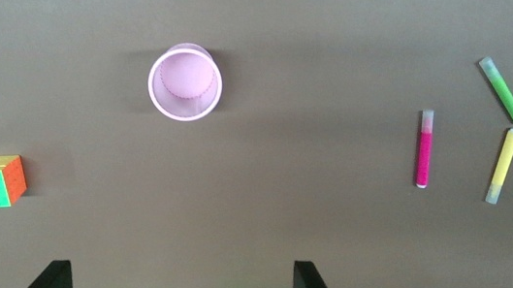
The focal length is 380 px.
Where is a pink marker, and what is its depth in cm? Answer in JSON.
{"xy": [424, 148], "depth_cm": 59.9}
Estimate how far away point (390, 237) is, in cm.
66.2
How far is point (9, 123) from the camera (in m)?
0.576
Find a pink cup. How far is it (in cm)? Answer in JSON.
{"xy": [184, 81], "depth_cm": 55.1}
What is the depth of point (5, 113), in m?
0.571
